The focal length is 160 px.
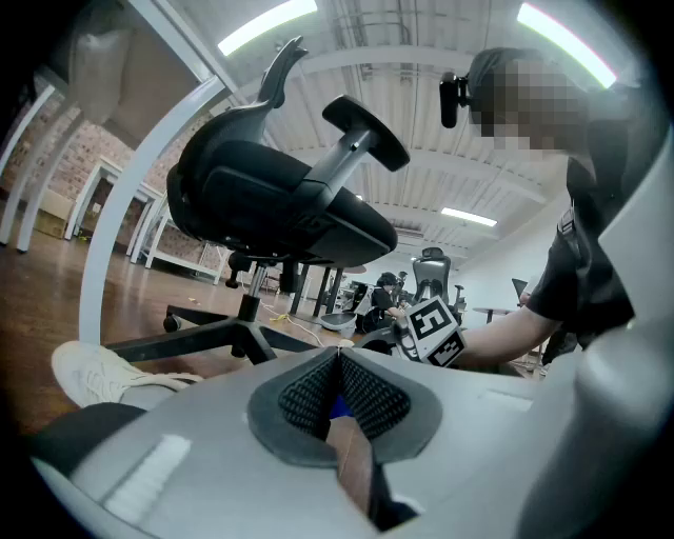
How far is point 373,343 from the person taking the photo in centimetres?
26.4

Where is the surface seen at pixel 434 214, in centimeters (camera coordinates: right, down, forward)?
(245.2, -135.8, 348.7)

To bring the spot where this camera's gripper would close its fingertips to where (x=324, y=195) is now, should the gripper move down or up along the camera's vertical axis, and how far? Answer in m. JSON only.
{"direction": "up", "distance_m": 0.165}

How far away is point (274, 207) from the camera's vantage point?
0.856ft

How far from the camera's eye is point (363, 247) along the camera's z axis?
38.4 cm

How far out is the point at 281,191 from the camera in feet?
0.762

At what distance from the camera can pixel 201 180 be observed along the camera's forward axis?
203 millimetres

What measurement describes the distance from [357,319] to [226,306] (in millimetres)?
1304

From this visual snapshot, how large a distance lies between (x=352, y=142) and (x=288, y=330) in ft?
3.648

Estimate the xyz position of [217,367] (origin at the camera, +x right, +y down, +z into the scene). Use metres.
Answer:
(-0.347, 0.292, 0.355)

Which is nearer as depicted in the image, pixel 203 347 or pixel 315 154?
pixel 203 347

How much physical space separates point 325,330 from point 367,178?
3.181 meters

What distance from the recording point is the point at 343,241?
36.0 cm

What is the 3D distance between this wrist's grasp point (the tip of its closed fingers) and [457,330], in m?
0.165

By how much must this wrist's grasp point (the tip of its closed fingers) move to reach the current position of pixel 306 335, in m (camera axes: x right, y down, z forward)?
(-0.216, 0.424, 0.961)

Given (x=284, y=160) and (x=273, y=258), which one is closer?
(x=284, y=160)

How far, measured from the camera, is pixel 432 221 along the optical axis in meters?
3.549

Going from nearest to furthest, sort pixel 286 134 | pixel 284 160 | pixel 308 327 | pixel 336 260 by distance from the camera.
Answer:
pixel 284 160 → pixel 336 260 → pixel 308 327 → pixel 286 134

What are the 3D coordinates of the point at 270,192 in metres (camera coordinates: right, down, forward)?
(-0.107, -0.124, 0.232)

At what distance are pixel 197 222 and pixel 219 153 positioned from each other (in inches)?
6.40

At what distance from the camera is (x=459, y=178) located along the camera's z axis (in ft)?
7.628

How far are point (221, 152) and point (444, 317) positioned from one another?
1.385 feet

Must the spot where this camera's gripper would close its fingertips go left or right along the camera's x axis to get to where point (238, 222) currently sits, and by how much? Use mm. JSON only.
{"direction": "left", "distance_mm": 211}

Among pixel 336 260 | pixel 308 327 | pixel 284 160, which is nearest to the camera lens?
pixel 284 160

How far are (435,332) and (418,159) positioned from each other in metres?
3.091

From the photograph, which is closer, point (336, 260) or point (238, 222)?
point (238, 222)

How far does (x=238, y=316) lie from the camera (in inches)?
15.44
